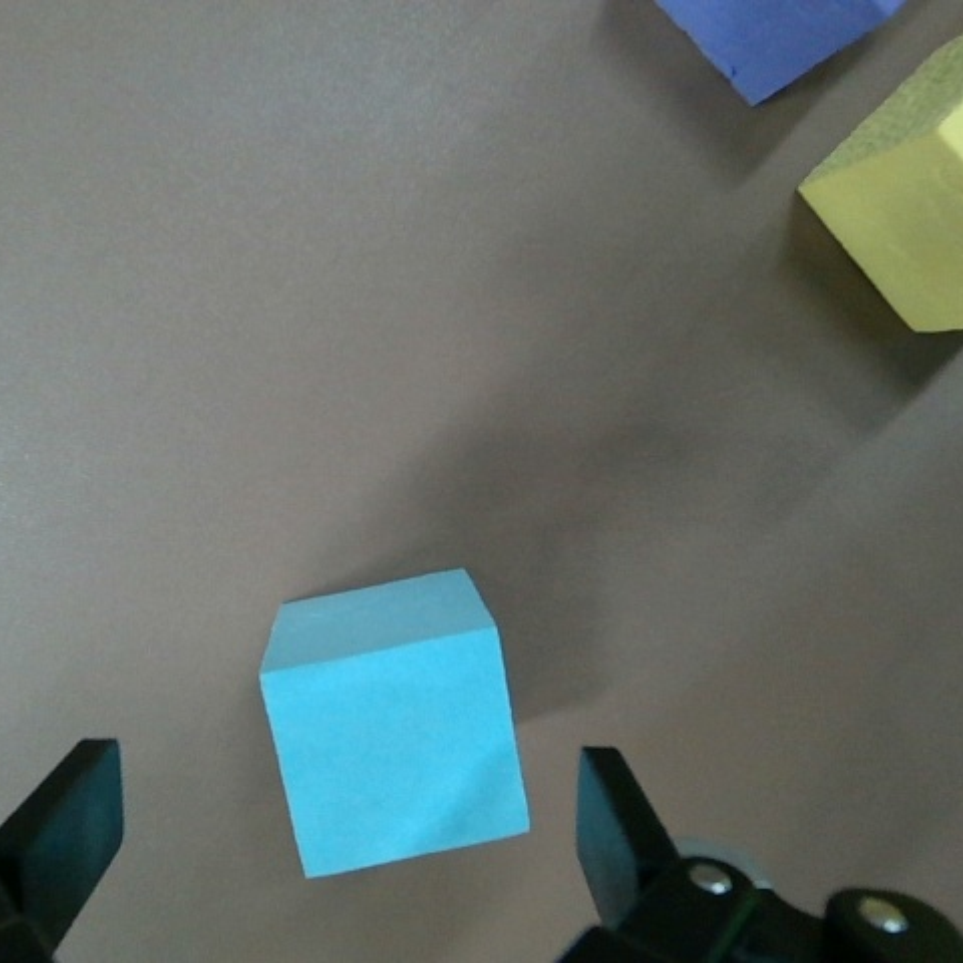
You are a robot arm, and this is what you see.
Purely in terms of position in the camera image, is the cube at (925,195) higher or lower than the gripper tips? In the camera image, the cube at (925,195) appears higher than the gripper tips.
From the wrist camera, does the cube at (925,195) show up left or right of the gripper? Going by the photo, right.
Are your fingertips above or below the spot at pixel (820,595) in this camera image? In the camera image, the fingertips are below the spot at pixel (820,595).
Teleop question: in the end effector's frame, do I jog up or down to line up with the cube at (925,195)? You'd move up.
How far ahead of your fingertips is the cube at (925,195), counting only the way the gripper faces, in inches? Close to 2.1 inches.
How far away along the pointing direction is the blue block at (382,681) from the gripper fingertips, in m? Still 0.032 metres.
